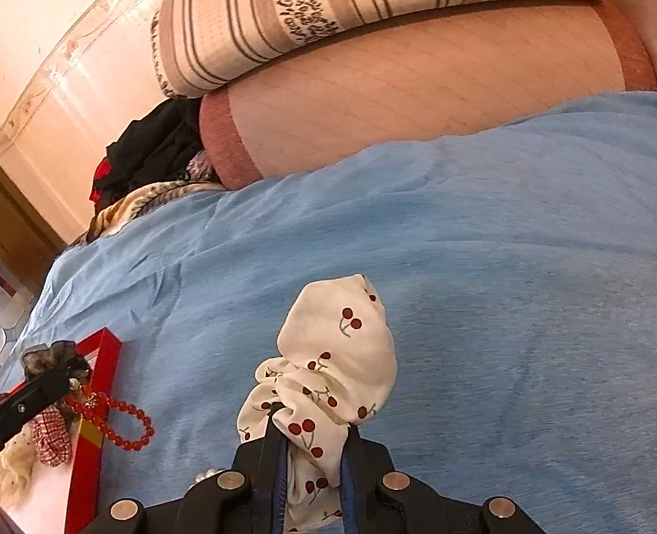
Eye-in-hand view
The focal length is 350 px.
Tell me the distance from the viewpoint to point 222,162. Measure in inches. -> 22 inches or so.
distance point 220,304 and point 580,254
Measure in inches. -> They're about 12 inches apart.
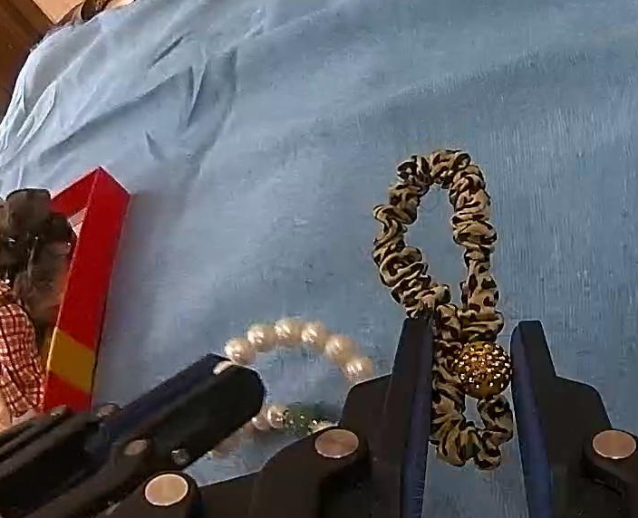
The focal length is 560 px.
Tell me the distance from the viewpoint to point 550,330. Measure in inches. -> 6 inches or so.
distance point 35,74 and point 282,12
Measure in inches. -> They're about 19 inches apart.
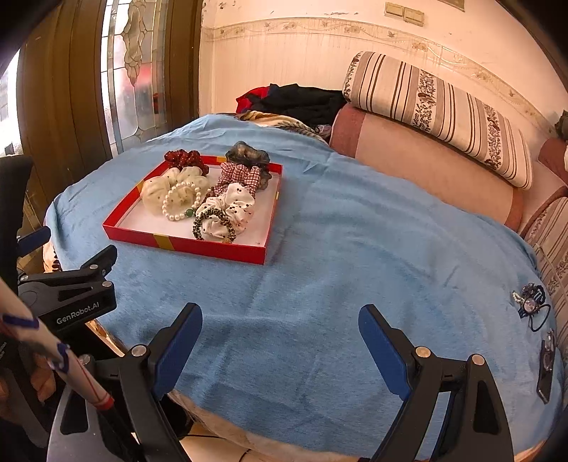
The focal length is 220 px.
Tell me the distance from the viewpoint to point 344,419. Measure in inches. -> 6 inches or so.
distance point 301,211 and point 102,278
Measure in inches. -> They're about 12 inches apart.
